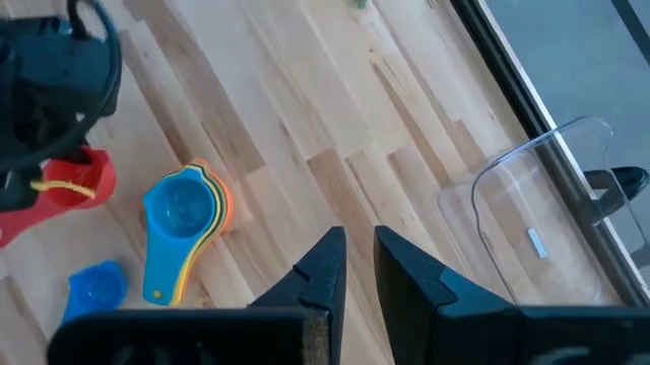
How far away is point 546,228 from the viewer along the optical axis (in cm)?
43.1

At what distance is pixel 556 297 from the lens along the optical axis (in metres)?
0.43

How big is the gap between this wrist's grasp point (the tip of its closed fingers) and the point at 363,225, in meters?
0.30

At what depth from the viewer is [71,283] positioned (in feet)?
1.16

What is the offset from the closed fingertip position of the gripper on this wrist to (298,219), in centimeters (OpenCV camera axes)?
(-5.1, 2.6, 29.4)

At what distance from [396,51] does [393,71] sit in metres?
0.03

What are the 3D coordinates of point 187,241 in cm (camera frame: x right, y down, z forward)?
(-14.3, 5.9, 32.6)

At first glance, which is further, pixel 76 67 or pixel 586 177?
pixel 586 177

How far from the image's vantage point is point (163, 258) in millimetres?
324

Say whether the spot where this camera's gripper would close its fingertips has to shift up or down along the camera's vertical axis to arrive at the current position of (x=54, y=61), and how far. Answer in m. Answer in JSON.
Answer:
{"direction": "up", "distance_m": 0.104}

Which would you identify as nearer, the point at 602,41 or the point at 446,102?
the point at 446,102

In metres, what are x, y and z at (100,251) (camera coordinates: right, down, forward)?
(-0.268, 0.080, 0.379)

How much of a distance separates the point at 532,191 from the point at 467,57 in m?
0.20

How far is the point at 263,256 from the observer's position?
396 millimetres

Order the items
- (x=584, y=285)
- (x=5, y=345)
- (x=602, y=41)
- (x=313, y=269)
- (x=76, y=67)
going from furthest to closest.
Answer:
(x=602, y=41) → (x=584, y=285) → (x=5, y=345) → (x=76, y=67) → (x=313, y=269)

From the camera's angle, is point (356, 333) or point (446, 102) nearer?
point (356, 333)

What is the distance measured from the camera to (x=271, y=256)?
1.303ft

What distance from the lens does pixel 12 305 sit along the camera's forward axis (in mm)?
367

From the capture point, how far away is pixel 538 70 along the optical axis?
138.2 cm

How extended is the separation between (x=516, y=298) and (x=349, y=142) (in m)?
0.29

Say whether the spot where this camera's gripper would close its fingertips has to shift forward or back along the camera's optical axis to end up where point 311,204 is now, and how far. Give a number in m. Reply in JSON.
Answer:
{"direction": "forward", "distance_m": 0.296}

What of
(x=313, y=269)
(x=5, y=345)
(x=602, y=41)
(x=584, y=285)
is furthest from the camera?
(x=602, y=41)

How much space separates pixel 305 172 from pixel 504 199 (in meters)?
0.26

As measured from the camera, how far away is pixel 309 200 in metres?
0.41

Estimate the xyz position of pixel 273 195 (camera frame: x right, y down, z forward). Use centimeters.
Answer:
(-7.0, 1.5, 40.2)

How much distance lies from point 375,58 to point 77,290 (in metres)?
0.44

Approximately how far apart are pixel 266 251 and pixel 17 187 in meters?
0.24
